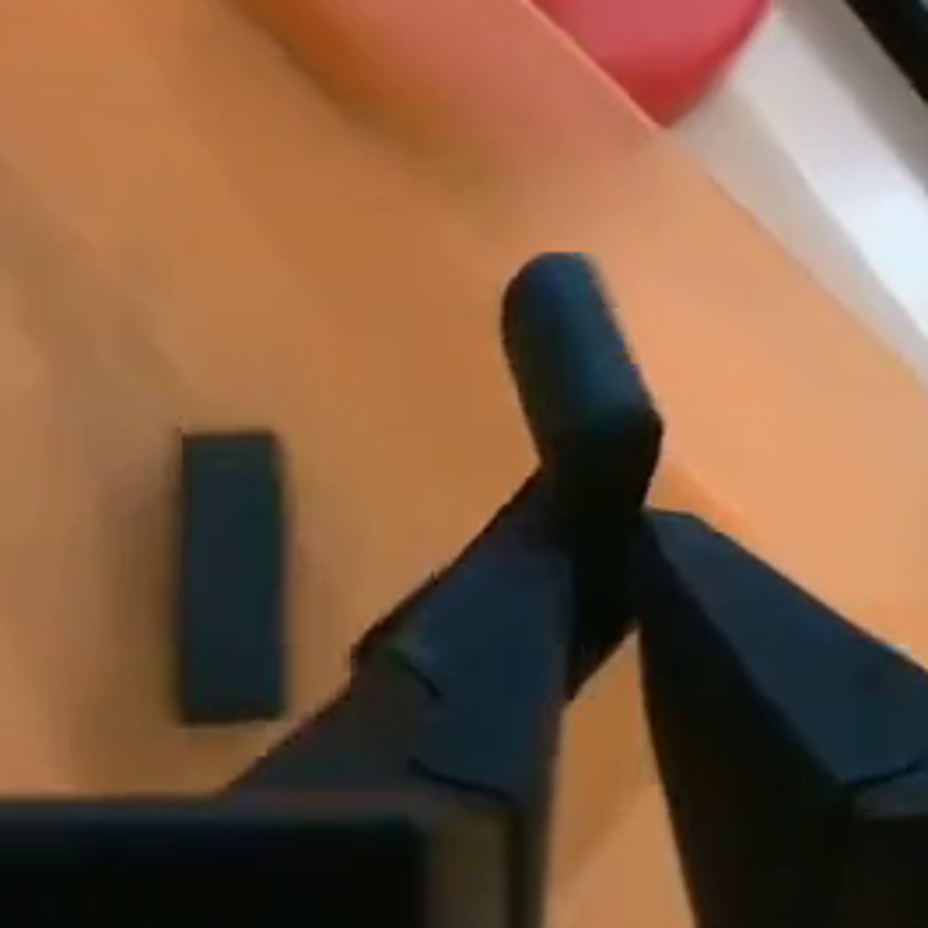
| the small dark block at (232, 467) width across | 1.8 cm |
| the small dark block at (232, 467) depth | 21.3 cm |
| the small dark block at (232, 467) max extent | 5.3 cm |
